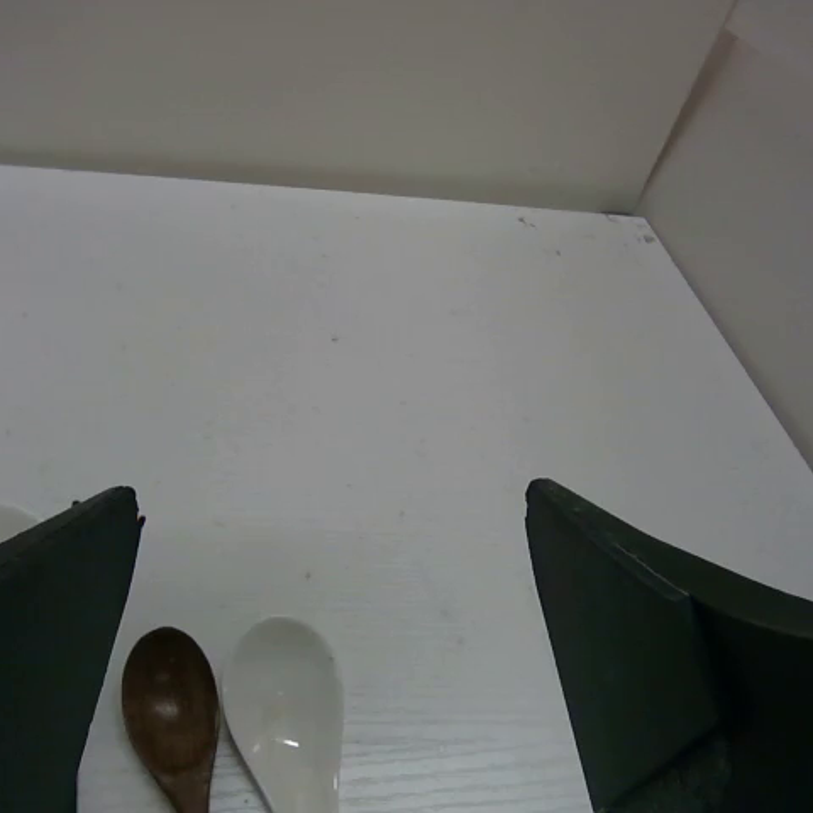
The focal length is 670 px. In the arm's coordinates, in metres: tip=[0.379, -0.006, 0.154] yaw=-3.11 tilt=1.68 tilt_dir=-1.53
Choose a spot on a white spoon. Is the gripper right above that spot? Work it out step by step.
White spoon: at (282, 698)
Going straight down, the gripper lands at: (297, 729)
Offset right in the picture: about -0.007 m
Offset up in the picture: about 0.010 m
Picture right, in the arm's axes = (cos(yaw), sin(yaw)) = (cos(-3.11), sin(-3.11)) = (-1.000, -0.032)
Picture up, in the arm's axes = (-sin(yaw), cos(yaw)) = (0.032, -1.000)
Move = offset right * picture right + offset up * picture up = -0.007 * (-1.000, -0.032) + 0.010 * (0.032, -1.000) = (0.007, -0.010) m
New position = tip + move = (0.379, -0.006) + (0.007, -0.010) = (0.386, -0.016) m
Length of the move = sqrt(0.007^2 + (-0.010)^2) = 0.012 m
Lined up (within 0.02 m)? 0.012 < 0.02, so yes
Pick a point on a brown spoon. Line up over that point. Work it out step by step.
Brown spoon: at (170, 686)
Going straight down, the gripper lands at: (297, 729)
Offset right in the picture: about -0.046 m
Offset up in the picture: about 0.007 m
Picture right, in the arm's axes = (cos(yaw), sin(yaw)) = (cos(-3.11), sin(-3.11)) = (-1.000, -0.032)
Picture up, in the arm's axes = (-sin(yaw), cos(yaw)) = (0.032, -1.000)
Move = offset right * picture right + offset up * picture up = -0.046 * (-1.000, -0.032) + 0.007 * (0.032, -1.000) = (0.046, -0.006) m
New position = tip + move = (0.379, -0.006) + (0.046, -0.006) = (0.425, -0.012) m
Length of the move = sqrt(0.046^2 + (-0.006)^2) = 0.046 m
Lined up before the move (within 0.02 m)? 0.046 >= 0.02, so no
